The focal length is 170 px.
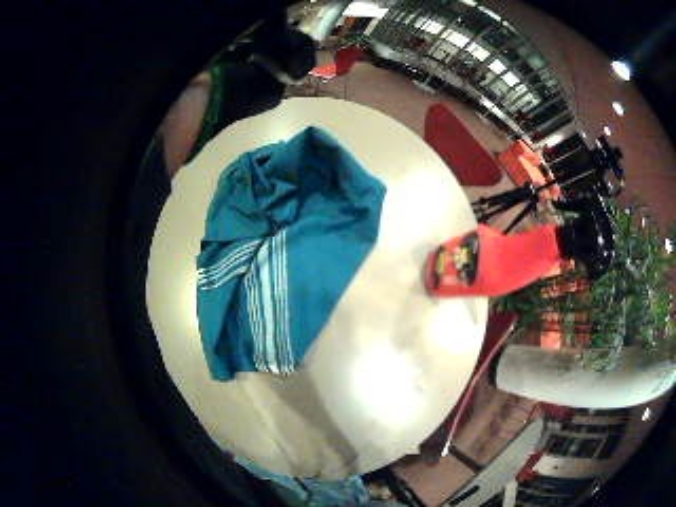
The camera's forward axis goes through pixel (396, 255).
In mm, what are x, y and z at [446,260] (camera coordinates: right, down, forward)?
(79, 8, 263)

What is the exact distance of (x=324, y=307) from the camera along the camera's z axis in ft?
0.755

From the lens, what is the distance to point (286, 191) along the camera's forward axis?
0.735 feet

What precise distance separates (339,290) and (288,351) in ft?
0.415

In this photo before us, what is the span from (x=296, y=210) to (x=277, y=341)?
0.666ft

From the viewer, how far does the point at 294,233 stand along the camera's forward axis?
235mm

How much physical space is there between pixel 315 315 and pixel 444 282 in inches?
7.94

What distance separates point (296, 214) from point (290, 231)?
2.9 cm

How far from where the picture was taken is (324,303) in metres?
0.232

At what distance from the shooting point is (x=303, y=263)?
233 millimetres

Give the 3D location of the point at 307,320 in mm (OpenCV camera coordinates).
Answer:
(-128, 93, 217)

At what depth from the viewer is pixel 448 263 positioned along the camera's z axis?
259 mm

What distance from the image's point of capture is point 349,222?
0.265 metres

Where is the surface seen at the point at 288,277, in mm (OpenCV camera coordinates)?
(-158, 32, 221)

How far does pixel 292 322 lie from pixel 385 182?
12.00 inches

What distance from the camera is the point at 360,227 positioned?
271 mm

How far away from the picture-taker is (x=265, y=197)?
0.213 m
